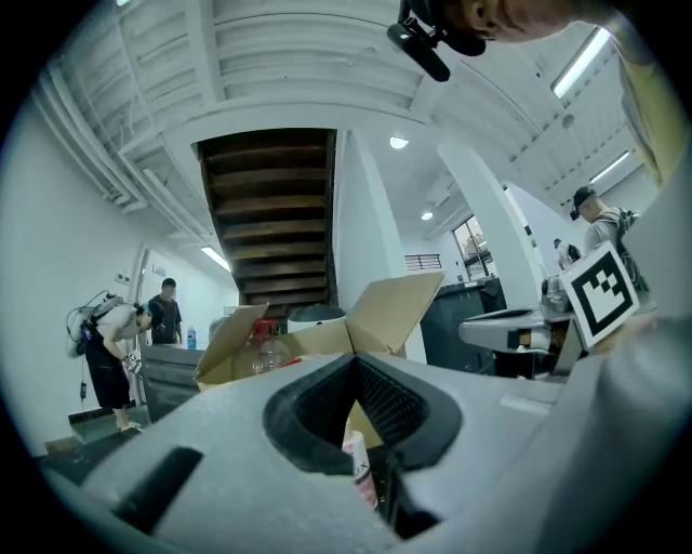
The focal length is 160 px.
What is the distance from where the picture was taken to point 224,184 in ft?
3.978

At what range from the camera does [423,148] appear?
11.101ft

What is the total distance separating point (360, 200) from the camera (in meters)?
1.055

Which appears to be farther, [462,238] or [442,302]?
[462,238]

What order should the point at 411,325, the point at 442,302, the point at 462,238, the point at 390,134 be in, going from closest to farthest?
1. the point at 411,325
2. the point at 442,302
3. the point at 390,134
4. the point at 462,238

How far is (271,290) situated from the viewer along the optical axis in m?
2.089

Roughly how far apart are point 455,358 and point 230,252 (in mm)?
2306

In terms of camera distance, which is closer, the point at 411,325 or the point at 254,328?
the point at 411,325

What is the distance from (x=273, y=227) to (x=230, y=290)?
2.942 meters

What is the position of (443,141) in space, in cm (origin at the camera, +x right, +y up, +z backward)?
(88.0, 124.9, -114.6)

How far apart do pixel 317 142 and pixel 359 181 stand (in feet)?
2.328

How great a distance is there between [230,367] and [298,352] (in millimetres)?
363

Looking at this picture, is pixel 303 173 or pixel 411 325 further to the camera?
pixel 303 173

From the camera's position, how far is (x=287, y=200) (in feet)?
4.997

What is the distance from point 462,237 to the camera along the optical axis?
6.646 meters

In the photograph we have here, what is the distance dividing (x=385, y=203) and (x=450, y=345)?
0.861 meters

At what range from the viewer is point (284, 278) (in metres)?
2.168

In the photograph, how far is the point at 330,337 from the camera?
858 mm

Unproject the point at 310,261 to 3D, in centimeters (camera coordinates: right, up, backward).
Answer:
(-51.1, 16.8, -209.0)

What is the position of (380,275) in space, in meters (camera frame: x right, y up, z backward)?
(0.160, -0.007, -0.852)

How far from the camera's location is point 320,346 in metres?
0.833

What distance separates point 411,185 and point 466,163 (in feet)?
14.198

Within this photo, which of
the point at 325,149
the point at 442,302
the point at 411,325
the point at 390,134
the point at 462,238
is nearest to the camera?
the point at 411,325
